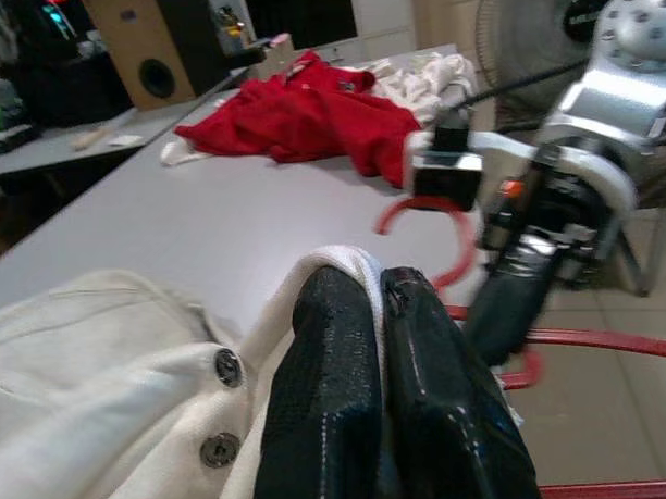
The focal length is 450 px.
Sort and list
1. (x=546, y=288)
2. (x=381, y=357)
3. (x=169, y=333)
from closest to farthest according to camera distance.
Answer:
(x=381, y=357) < (x=546, y=288) < (x=169, y=333)

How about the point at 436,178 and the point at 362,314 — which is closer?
the point at 362,314

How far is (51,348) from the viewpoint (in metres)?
0.289

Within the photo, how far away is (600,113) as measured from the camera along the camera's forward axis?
0.222 metres

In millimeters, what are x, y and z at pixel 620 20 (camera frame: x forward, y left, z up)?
(222, -144, 115)

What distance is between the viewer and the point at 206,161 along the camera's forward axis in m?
0.789

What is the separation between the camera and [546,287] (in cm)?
19.4

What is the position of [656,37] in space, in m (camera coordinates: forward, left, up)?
(0.211, -0.154, 0.101)

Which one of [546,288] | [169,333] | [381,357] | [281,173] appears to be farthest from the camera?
[281,173]

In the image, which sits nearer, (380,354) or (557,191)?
(380,354)

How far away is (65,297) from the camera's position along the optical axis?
1.123 feet

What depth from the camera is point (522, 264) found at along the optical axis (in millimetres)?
199

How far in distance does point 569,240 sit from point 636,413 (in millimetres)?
936

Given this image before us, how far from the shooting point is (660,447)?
33.58 inches

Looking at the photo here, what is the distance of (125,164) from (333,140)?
1.545 feet

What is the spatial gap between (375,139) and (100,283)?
1.155 ft

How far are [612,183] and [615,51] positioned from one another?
79 millimetres

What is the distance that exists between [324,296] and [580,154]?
179mm

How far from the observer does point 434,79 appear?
2.368 ft

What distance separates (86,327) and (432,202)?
0.824 feet

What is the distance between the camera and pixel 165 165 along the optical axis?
81.9 centimetres

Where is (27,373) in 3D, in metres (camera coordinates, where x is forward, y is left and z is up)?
(0.268, 0.186, -0.076)

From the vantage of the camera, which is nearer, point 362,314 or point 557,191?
point 362,314
